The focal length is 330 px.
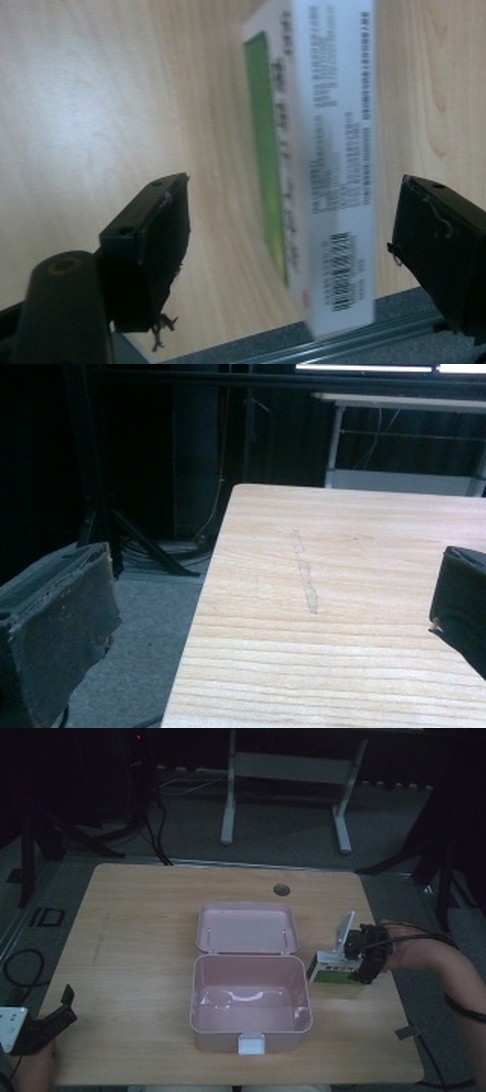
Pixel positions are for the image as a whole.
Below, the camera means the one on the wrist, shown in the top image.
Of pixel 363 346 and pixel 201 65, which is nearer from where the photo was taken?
pixel 201 65

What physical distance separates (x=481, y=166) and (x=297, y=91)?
20.9 cm

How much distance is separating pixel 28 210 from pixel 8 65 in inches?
3.15

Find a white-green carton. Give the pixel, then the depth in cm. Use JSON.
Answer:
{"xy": [316, 151], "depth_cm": 11.8}

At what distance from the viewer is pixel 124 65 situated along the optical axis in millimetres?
184

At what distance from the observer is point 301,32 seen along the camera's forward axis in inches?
4.17

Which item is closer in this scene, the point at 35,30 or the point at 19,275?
the point at 35,30

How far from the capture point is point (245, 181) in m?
0.215

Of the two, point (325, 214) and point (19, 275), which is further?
point (19, 275)

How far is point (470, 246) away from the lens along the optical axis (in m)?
0.068

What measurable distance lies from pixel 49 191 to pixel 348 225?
0.169m

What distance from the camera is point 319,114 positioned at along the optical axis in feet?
0.375

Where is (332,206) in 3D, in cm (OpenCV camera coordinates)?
(3.4, 1.0, 12.5)

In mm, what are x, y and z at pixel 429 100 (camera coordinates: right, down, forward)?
(128, -56, 219)

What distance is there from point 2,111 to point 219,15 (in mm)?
128

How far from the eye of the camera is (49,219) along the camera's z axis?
20.2cm

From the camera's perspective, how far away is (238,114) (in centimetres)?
20.2

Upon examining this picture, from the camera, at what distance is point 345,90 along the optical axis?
113 millimetres
